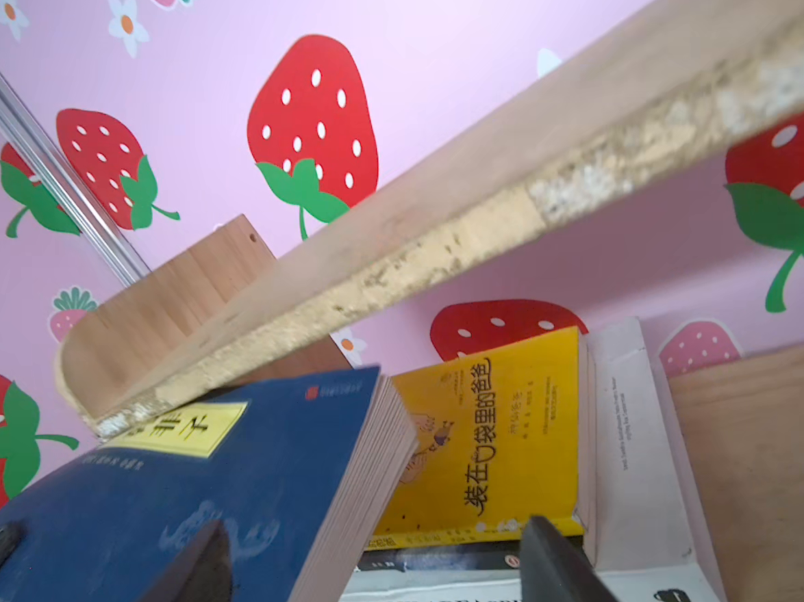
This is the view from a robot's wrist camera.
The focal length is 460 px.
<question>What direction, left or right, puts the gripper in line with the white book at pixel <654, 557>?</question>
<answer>right</answer>
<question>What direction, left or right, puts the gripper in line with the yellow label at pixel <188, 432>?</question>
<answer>left</answer>
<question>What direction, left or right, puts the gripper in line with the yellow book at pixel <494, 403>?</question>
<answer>right</answer>
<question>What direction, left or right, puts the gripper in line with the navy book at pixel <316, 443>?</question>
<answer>left</answer>
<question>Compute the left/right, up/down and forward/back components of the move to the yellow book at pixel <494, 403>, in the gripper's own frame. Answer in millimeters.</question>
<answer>right by 83; down by 118; forward by 180</answer>
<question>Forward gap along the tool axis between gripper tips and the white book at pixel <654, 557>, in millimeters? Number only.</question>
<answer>66</answer>
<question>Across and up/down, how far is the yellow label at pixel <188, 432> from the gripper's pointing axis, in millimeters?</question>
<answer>left by 84; down by 65</answer>
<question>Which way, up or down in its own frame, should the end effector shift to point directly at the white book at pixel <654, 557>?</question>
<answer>down</answer>
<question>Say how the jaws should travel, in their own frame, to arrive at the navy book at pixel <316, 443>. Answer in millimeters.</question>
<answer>left by 20; down by 41; forward by 68</answer>
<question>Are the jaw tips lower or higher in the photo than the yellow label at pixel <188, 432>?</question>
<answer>lower</answer>
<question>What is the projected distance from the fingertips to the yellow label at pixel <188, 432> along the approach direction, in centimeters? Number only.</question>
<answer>10.0</answer>
